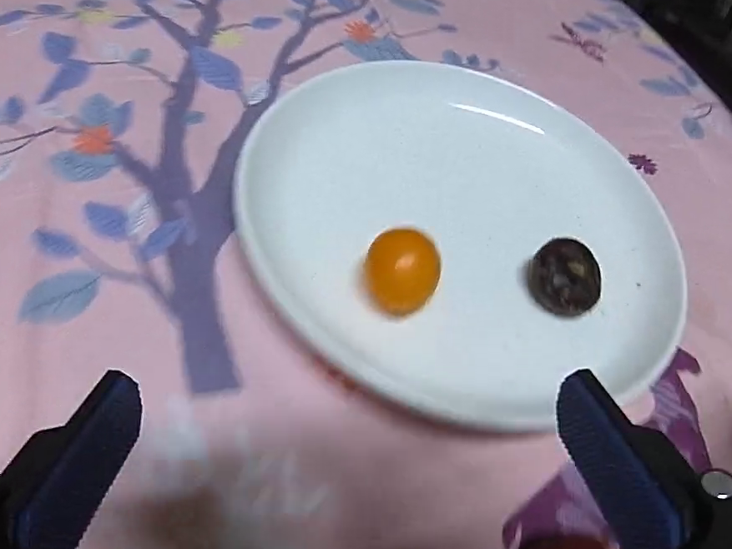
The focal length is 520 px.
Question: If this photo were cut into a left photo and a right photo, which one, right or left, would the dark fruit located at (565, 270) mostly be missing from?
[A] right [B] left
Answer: [B] left

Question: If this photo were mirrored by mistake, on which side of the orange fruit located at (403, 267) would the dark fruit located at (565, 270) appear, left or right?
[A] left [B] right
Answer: [A] left

